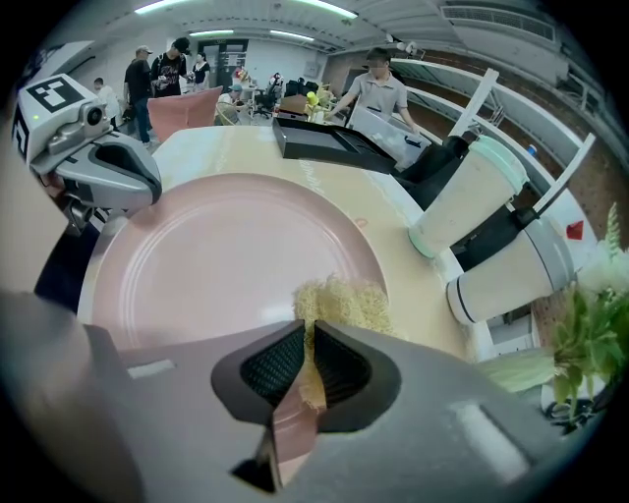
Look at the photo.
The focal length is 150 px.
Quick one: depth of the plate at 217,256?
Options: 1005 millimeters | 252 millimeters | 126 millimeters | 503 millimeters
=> 126 millimeters
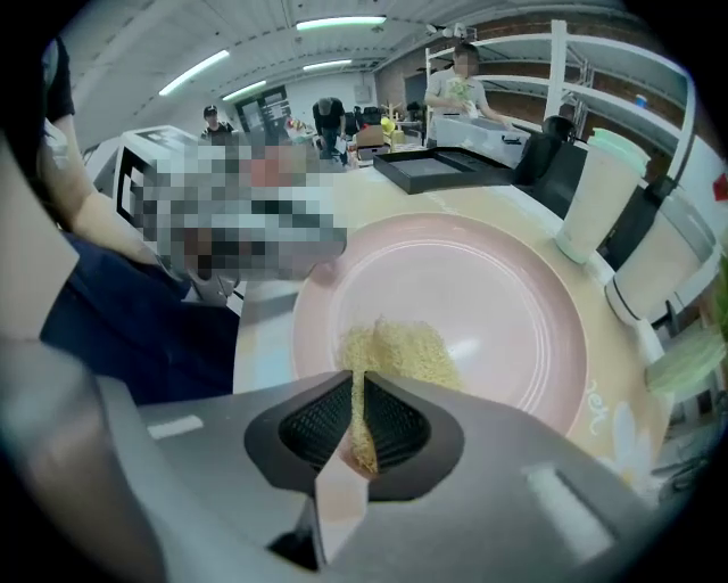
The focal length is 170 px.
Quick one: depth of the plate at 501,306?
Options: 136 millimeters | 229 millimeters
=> 136 millimeters
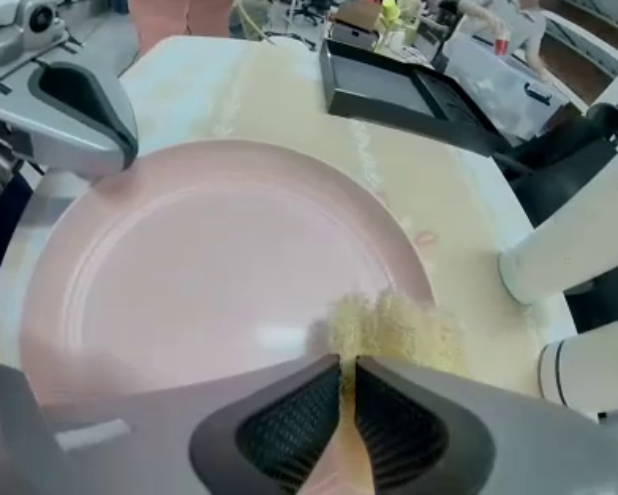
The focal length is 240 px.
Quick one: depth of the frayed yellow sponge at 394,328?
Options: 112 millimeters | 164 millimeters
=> 112 millimeters
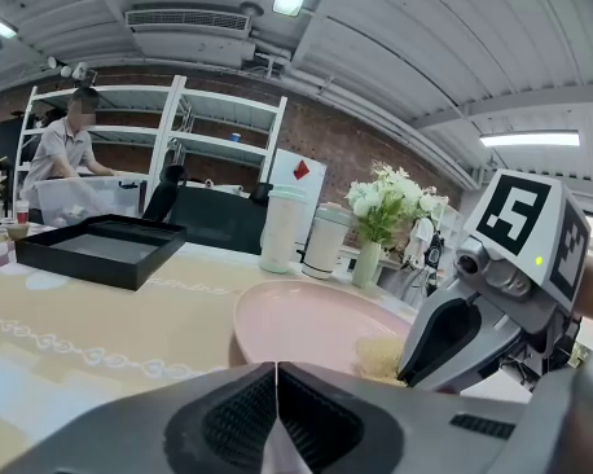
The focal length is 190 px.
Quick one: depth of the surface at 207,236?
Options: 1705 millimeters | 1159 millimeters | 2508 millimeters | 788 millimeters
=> 1159 millimeters
